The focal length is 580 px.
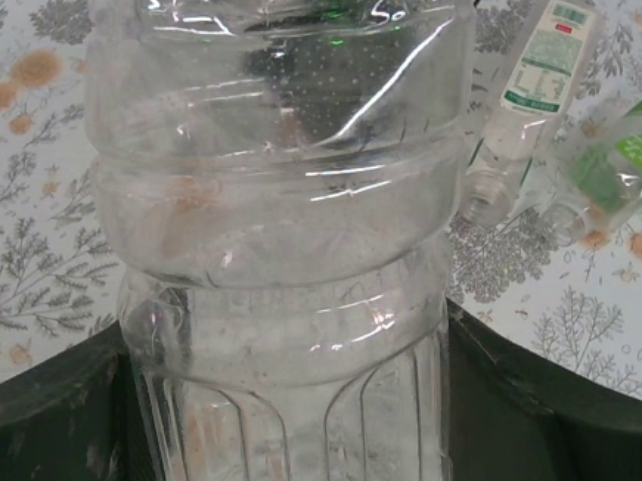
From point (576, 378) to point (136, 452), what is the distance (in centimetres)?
7.6

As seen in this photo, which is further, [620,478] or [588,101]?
[588,101]

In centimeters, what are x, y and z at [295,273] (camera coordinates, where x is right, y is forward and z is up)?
(-0.3, 7.9, -0.4)

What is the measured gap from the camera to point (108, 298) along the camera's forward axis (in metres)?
0.41

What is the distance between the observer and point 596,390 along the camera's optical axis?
8.4 centimetres

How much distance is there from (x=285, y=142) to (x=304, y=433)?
4.3 cm

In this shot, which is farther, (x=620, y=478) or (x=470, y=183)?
(x=470, y=183)

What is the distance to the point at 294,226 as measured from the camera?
0.256 ft

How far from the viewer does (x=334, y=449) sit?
0.09 metres

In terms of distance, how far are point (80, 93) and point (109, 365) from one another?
1.470 feet

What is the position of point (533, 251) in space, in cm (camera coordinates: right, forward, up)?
(15.9, 43.9, -0.8)

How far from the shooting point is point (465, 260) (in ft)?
1.42

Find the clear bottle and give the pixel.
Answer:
[284, 198]

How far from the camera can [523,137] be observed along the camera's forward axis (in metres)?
0.42

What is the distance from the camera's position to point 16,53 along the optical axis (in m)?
0.50

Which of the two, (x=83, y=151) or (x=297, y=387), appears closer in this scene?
(x=297, y=387)

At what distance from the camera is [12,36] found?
50.6cm
